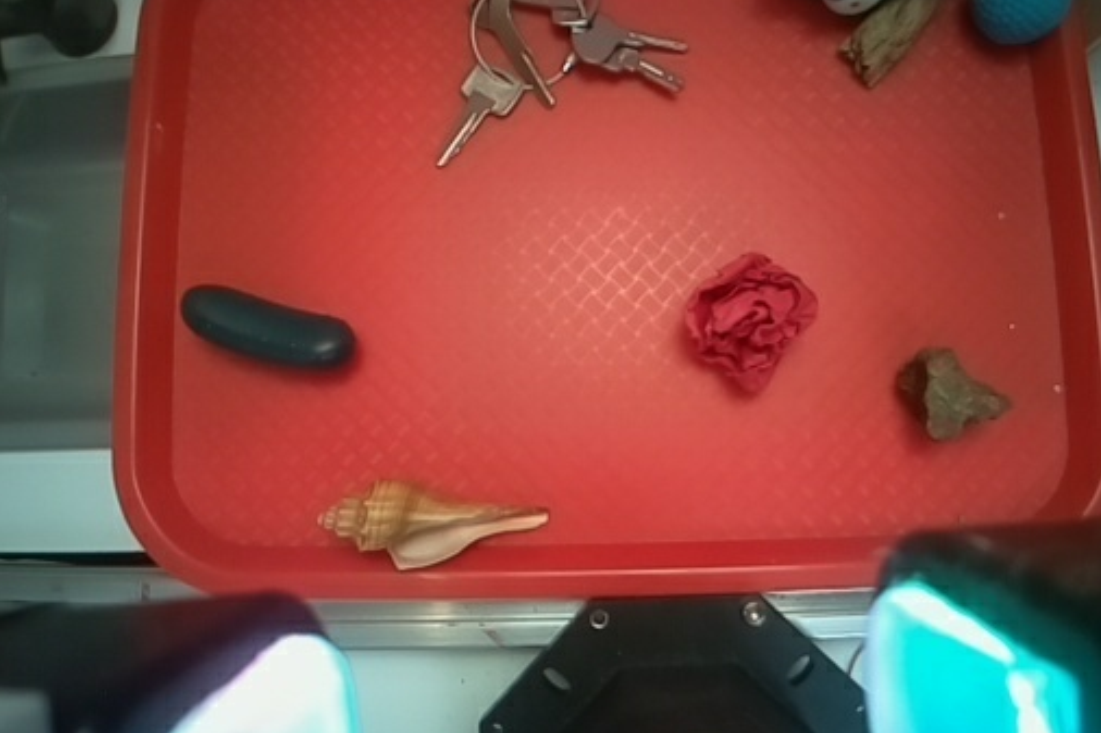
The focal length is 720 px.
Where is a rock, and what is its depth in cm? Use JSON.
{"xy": [949, 394], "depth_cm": 26.7}
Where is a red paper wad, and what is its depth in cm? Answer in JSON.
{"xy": [749, 322], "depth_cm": 26.7}
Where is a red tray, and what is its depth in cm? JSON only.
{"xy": [608, 562], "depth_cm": 27.8}
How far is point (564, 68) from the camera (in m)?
0.304
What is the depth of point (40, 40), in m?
0.310
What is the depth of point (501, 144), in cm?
30.3
